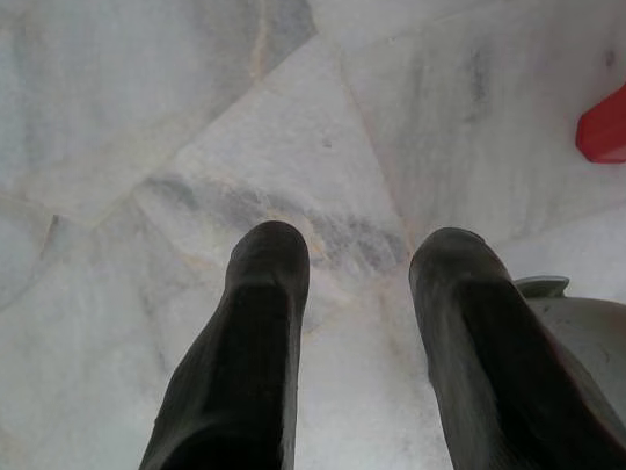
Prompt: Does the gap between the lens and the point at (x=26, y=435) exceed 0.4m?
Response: Yep.

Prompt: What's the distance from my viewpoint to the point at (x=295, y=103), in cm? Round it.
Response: It's 66cm away.

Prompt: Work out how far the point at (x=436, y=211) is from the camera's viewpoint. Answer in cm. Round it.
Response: Maybe 63cm.

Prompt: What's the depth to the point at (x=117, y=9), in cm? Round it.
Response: Roughly 70cm from the viewpoint.

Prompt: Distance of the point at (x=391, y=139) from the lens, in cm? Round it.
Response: The camera is 64cm from the point at (x=391, y=139).

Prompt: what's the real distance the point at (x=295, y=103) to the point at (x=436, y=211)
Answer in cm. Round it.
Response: Around 25cm, point to point.

